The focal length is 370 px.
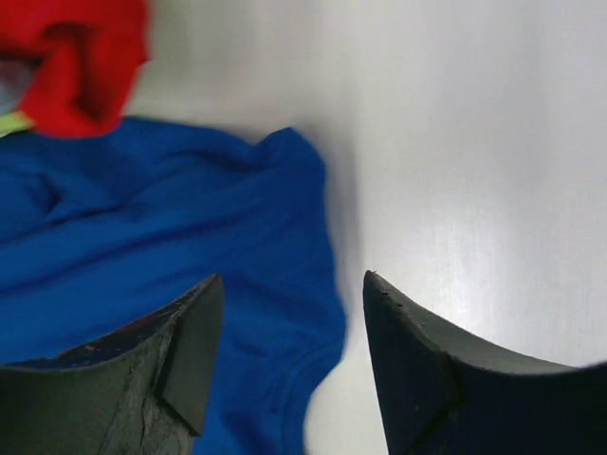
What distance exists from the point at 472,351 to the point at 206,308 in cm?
7.6

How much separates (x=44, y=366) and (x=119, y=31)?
153 millimetres

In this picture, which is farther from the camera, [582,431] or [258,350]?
[258,350]

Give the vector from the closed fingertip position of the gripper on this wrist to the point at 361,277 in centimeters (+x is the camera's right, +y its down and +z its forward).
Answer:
(4.5, 1.3, 11.4)

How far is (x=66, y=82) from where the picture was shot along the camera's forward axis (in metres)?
0.179

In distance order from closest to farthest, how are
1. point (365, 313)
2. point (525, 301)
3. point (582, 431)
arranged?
point (582, 431) < point (365, 313) < point (525, 301)

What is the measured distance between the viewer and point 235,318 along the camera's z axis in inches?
10.86

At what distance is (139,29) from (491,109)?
209 millimetres

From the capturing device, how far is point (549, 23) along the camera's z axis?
23.0cm

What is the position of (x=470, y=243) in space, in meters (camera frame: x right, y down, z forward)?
(0.112, 0.008, 0.248)

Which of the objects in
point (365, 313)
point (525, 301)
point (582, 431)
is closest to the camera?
point (582, 431)

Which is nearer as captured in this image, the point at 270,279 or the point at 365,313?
the point at 365,313

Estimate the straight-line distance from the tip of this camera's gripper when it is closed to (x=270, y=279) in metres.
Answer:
0.121

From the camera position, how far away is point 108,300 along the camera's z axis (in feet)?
0.972

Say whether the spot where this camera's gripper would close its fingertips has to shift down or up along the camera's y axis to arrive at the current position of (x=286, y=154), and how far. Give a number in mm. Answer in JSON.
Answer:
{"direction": "up", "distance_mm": 73}

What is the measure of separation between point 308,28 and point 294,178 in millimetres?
103

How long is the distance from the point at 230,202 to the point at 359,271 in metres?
0.104

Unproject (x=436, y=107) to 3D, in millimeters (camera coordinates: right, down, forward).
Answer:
(88, -81, 244)

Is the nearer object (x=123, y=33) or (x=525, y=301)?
(x=123, y=33)

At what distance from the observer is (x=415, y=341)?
0.273 ft

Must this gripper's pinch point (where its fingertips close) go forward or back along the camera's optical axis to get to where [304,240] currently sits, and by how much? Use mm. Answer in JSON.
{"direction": "forward", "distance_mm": 112}

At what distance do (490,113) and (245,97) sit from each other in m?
0.166

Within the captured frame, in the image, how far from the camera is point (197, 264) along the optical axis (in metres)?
0.276

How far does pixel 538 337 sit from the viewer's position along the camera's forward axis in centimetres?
24.7

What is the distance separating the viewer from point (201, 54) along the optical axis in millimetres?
265

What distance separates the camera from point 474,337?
0.087 m

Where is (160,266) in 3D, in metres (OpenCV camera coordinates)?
(-0.108, 0.027, 0.282)
